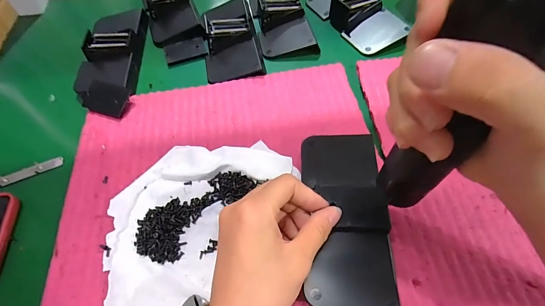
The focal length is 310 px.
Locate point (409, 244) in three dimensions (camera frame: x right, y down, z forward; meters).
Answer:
(0.117, 0.078, 0.260)

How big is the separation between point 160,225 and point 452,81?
9.86 inches

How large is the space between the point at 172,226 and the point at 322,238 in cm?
13.6

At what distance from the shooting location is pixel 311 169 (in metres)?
0.283

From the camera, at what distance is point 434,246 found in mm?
258

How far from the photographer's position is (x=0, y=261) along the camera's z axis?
277 mm

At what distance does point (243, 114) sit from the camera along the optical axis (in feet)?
1.172

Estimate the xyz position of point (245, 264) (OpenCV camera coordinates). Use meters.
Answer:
(-0.017, 0.069, 0.188)

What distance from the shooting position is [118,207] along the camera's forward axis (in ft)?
0.956

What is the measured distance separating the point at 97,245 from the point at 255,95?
226 mm

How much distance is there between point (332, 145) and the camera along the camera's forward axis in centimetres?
29.2

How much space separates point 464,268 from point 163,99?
35.2 centimetres

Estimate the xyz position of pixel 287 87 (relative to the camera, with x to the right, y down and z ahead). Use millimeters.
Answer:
(17, -78, 375)

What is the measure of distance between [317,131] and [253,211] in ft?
0.533

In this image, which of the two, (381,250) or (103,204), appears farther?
(103,204)

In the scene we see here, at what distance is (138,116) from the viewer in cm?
36.1

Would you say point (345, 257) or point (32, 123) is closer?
point (345, 257)

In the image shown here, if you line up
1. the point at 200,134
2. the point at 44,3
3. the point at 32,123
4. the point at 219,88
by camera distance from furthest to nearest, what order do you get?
the point at 44,3 → the point at 32,123 → the point at 219,88 → the point at 200,134

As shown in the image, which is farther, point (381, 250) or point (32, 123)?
point (32, 123)

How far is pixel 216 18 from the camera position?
0.437 meters

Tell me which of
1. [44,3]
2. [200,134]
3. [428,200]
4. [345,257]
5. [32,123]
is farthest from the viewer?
[44,3]

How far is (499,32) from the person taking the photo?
11.0 centimetres

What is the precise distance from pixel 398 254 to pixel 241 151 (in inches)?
6.96
